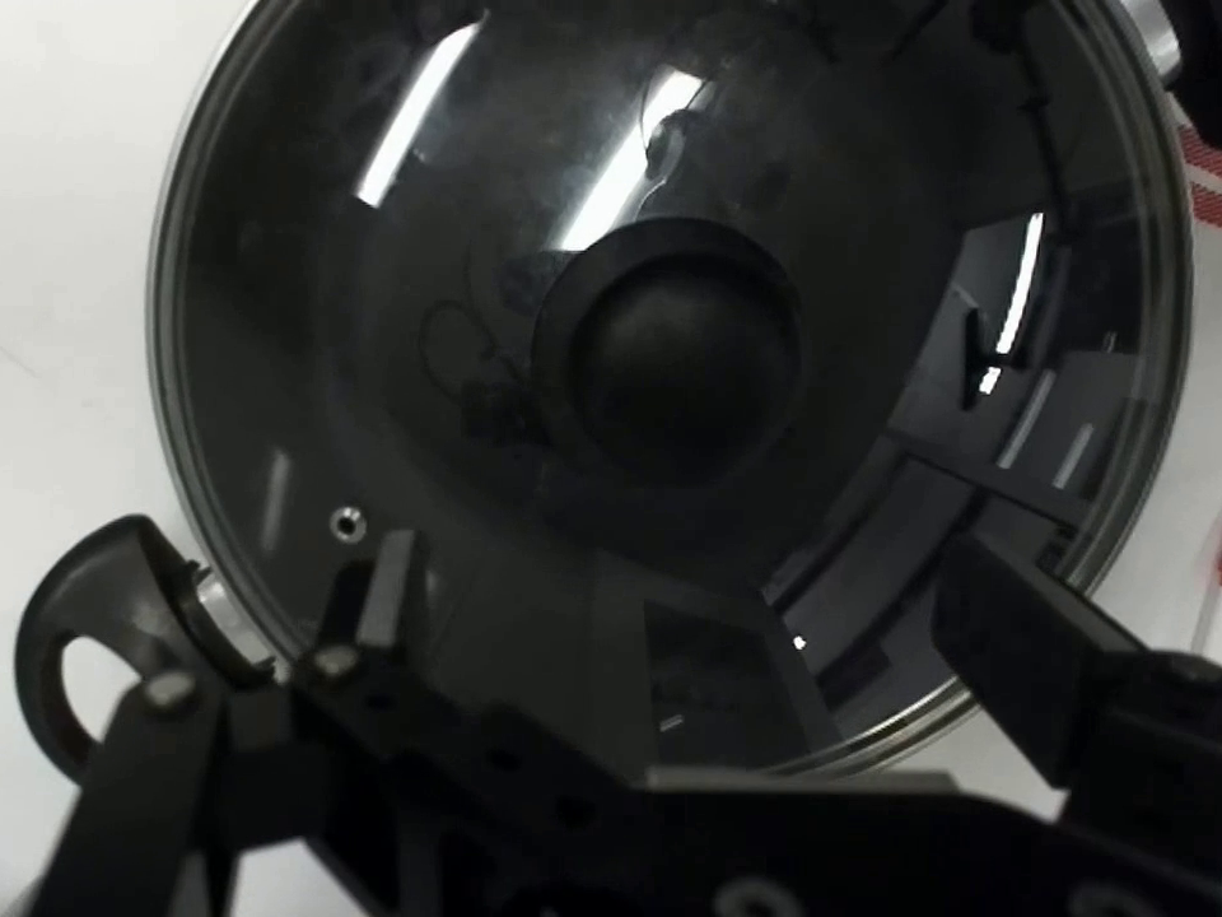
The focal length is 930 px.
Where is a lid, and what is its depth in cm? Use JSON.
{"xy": [674, 291], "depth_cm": 17.7}
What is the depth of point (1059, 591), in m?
0.136
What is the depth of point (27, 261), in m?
0.347
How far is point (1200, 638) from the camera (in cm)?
35.9
